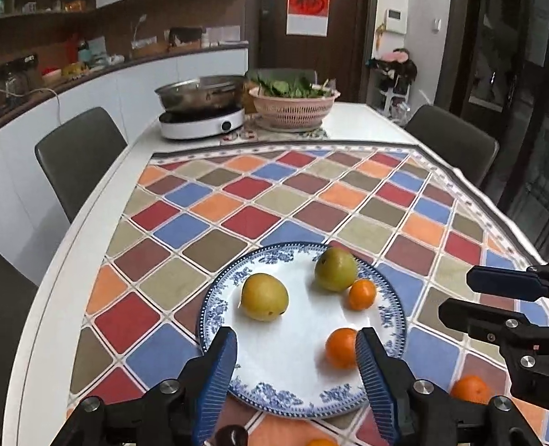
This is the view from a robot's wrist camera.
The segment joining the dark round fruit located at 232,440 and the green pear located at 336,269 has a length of 19.6 cm.
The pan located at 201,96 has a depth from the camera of 64.5 cm.
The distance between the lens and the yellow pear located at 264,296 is 26.1 cm.
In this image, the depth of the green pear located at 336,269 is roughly 28.9 cm.
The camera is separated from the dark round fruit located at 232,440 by 16.6 cm.
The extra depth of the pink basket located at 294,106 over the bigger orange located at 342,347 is 44.3 cm.
